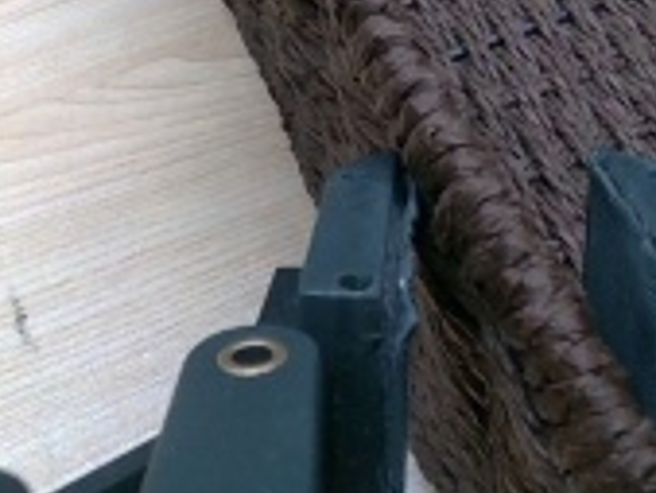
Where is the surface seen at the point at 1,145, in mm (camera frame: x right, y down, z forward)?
(-91, -29, 244)

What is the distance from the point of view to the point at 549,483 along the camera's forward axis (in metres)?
0.083

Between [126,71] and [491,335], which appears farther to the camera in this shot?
[126,71]

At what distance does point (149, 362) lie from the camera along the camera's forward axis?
0.208 metres

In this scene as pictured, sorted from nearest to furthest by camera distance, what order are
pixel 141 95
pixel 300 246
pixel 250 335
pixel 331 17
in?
pixel 250 335 < pixel 331 17 < pixel 300 246 < pixel 141 95

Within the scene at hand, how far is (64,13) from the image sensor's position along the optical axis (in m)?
0.269

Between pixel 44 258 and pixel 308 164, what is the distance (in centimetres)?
7.2

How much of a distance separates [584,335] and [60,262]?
0.171 meters

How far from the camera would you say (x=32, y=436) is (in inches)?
7.94

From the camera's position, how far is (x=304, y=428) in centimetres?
6.5

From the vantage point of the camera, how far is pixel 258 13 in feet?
0.701

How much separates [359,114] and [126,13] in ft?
0.527

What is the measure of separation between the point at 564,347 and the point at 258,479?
0.034m

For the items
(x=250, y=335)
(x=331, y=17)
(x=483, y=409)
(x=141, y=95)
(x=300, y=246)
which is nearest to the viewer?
(x=250, y=335)

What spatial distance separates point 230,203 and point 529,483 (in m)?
0.151

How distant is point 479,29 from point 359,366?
0.186 metres

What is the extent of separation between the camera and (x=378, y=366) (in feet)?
0.257

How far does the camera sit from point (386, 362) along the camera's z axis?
79mm

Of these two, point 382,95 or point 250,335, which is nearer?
point 250,335

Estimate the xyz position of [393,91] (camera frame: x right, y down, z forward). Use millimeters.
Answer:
(8, -19, 103)

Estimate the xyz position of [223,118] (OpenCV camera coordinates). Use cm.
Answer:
(-3.0, -3.7, 24.4)

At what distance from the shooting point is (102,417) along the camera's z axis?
0.664ft

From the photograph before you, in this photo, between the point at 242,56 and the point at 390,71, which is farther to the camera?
the point at 242,56
